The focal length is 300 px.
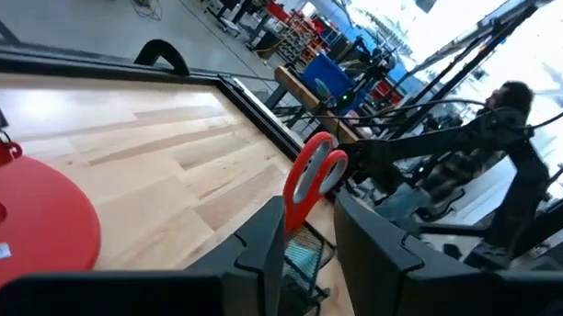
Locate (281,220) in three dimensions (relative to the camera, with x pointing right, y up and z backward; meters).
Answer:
(0.000, -0.018, -0.086)

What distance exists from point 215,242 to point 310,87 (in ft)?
5.567

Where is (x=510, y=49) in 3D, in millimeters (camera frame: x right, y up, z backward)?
(3102, 1479, -3944)

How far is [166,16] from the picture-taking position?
4030 millimetres

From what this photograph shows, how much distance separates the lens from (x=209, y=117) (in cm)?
58.7

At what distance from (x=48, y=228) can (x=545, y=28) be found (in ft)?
16.154

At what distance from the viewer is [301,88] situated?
1.731m

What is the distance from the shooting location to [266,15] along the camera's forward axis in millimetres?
5407

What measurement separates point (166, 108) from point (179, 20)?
4.457 metres

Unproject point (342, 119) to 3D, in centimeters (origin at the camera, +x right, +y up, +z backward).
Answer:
(36.7, 22.9, -178.4)

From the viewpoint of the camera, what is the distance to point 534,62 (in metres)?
3.798

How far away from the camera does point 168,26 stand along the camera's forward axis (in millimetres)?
3802

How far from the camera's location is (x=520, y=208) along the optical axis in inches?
20.58

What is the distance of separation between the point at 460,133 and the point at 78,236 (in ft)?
2.005

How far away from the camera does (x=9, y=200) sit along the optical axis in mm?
207

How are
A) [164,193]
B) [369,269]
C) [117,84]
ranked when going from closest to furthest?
[369,269]
[164,193]
[117,84]

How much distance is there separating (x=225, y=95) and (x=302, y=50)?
4.922 m

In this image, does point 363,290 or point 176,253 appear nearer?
point 363,290

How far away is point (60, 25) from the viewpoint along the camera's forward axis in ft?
7.181

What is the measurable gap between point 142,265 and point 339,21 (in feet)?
17.718

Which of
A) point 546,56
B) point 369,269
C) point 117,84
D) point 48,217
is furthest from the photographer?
point 546,56

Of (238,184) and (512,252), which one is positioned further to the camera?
(512,252)
